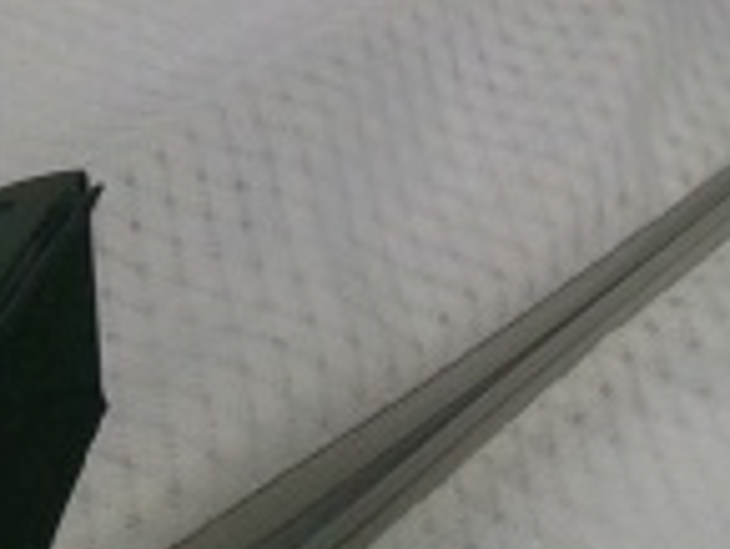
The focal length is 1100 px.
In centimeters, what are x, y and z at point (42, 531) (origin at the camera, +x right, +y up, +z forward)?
(-2.6, -2.0, 8.9)

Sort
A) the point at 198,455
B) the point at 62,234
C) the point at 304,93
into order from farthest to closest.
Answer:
the point at 304,93, the point at 198,455, the point at 62,234

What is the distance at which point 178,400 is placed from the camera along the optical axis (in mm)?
165

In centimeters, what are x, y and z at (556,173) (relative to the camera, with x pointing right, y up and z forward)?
(3.4, 1.9, 19.9)

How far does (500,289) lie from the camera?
183 millimetres

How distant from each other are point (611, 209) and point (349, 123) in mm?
49

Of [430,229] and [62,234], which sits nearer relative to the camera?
[62,234]

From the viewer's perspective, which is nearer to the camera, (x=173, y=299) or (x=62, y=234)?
(x=62, y=234)

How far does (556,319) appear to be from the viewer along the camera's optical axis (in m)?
0.18

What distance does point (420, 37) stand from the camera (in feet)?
0.70

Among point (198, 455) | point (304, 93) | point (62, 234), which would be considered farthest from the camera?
point (304, 93)

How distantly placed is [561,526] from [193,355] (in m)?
0.06

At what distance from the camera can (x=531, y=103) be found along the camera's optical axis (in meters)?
0.21

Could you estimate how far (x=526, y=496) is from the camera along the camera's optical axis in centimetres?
16.6

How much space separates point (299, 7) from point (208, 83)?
0.03 meters

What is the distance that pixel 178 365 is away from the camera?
0.553 feet

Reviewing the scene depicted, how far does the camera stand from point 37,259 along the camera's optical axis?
8.8 cm

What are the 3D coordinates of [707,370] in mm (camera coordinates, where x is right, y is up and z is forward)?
(55, -15, 181)

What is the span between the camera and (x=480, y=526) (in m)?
0.16

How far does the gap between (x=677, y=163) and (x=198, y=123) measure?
88 millimetres

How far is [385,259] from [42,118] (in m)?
0.07

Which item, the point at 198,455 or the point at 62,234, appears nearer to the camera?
the point at 62,234

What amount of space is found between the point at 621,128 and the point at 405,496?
0.280 ft
